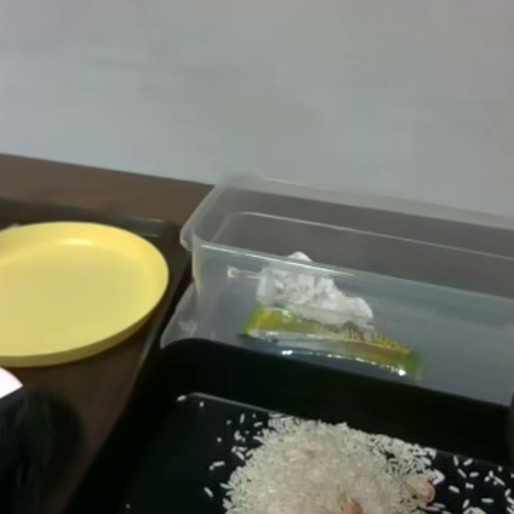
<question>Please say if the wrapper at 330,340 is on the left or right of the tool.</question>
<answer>right</answer>
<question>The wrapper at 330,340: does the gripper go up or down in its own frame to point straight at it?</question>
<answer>down</answer>
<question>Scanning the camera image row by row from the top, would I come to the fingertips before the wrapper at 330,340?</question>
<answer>no</answer>
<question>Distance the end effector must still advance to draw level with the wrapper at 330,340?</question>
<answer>approximately 0.215 m</answer>
